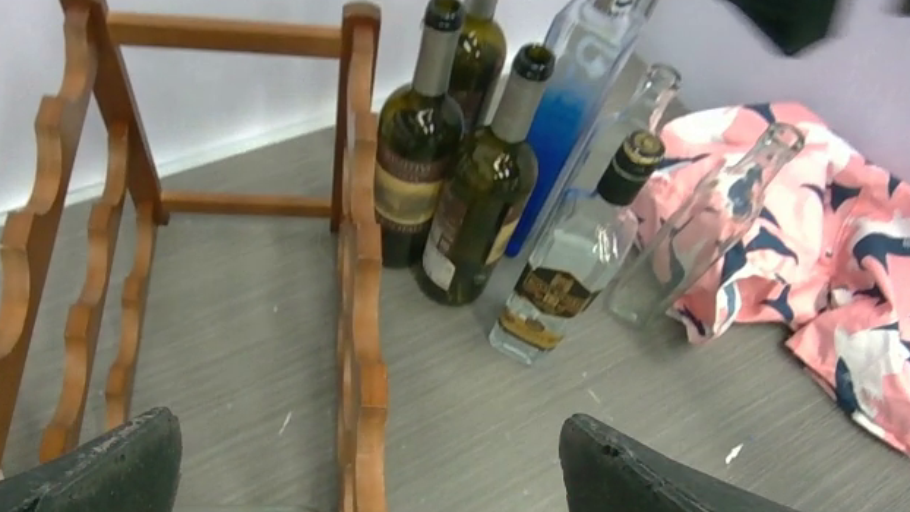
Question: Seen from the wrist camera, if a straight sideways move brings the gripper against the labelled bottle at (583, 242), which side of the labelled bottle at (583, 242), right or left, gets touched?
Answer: left

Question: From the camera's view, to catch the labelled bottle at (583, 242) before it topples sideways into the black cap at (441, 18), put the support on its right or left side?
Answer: left

